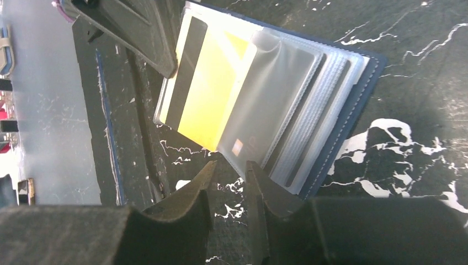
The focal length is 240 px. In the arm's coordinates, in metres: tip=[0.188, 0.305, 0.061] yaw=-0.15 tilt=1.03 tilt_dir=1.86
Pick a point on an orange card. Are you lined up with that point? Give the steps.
Orange card: pixel (205, 99)
Going straight down, the gripper lands at: (239, 160)
Gap right in the picture ≈ -0.021 m
Gap up in the picture ≈ 0.043 m
Picture right, in the arm's axes = (cos(yaw), sin(yaw)) = (cos(-0.15), sin(-0.15)) = (0.989, -0.149)
Picture up, in the arm's axes = (-sin(yaw), cos(yaw)) = (0.149, 0.989)
Move = gap right * picture right + gap up * picture up = -0.021 * (0.989, -0.149) + 0.043 * (0.149, 0.989) = (-0.014, 0.046) m
Target = tip + move = (0.188, 0.305) + (-0.014, 0.046) = (0.174, 0.351) m
Length of the move = sqrt((-0.014)^2 + 0.046^2) = 0.048 m
Lined up (within 0.02 m)? 0.048 >= 0.02, so no
